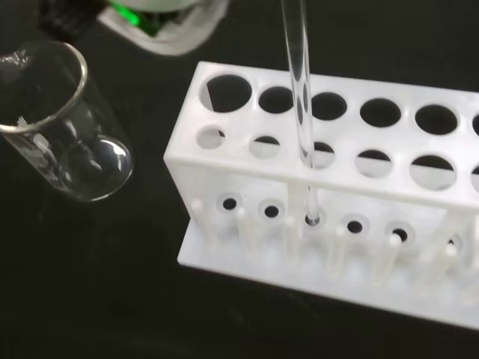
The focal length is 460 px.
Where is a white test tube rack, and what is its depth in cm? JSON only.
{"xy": [391, 246], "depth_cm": 23.3}
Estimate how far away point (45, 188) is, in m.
0.35
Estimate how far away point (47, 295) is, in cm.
30.8
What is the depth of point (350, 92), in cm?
25.7
